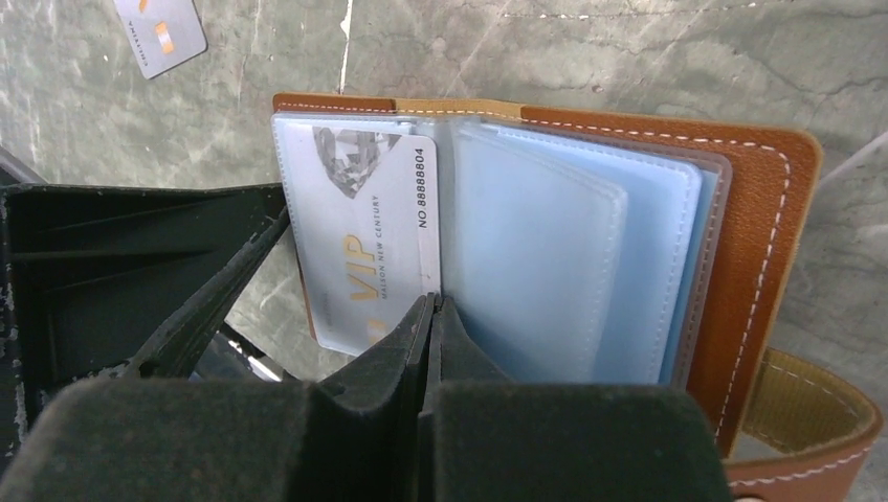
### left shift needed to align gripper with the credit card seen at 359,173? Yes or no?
yes

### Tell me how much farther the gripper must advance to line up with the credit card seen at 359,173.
About 2.4 cm, forward only.

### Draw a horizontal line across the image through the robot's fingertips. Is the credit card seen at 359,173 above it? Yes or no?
Yes.

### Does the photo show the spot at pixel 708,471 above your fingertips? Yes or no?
No.

